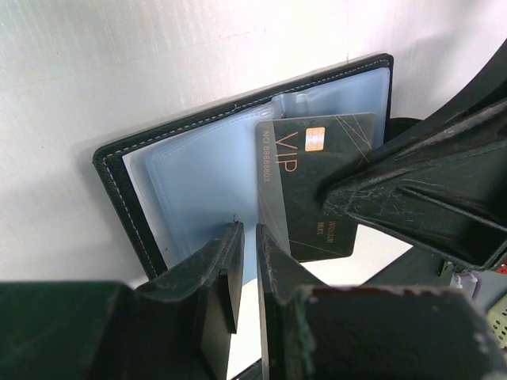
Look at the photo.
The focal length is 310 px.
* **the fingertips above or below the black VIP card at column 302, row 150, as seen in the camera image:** below
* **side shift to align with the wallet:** 2.7 cm left
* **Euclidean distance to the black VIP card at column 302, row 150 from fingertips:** 4.4 cm
